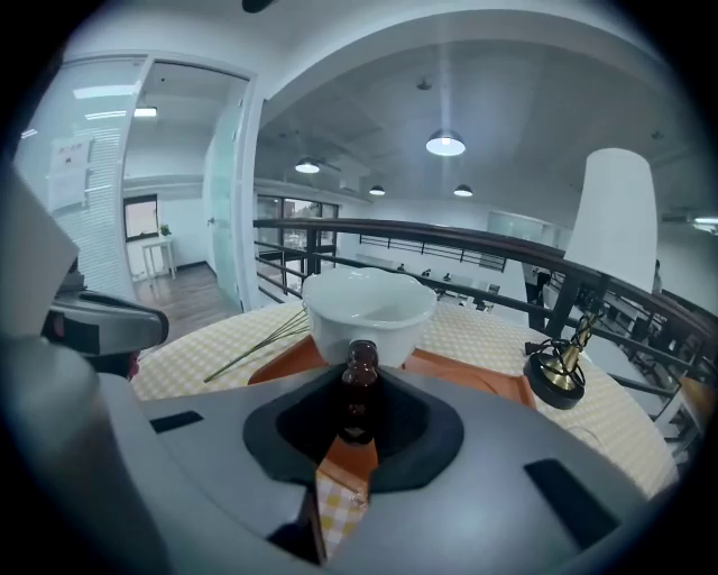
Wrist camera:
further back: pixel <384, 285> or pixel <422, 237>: pixel <422, 237>
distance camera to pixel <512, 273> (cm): 397.3
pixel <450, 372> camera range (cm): 15.0
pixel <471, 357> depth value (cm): 26.3
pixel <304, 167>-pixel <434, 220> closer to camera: pixel <304, 167>
